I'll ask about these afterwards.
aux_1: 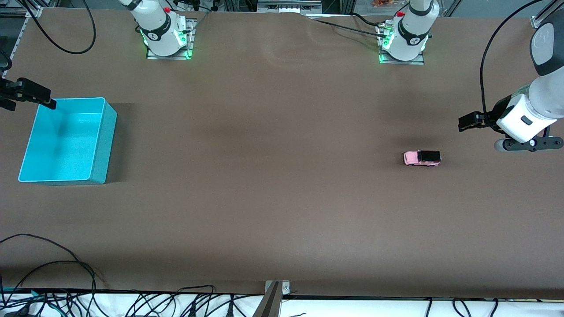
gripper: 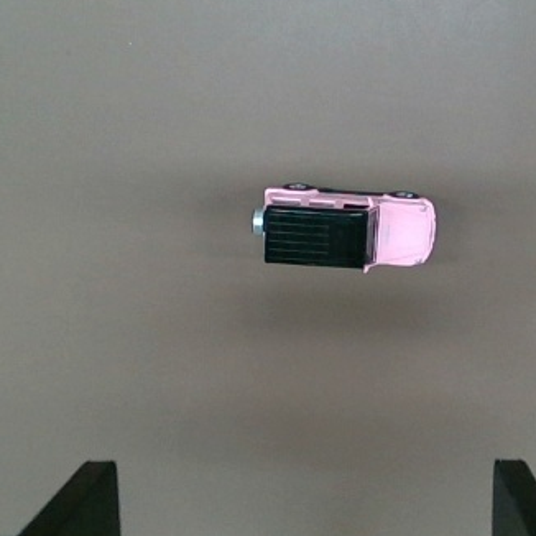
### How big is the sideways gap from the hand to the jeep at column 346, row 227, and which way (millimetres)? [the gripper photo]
right 9mm

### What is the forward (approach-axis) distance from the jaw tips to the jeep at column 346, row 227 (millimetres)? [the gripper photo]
252mm

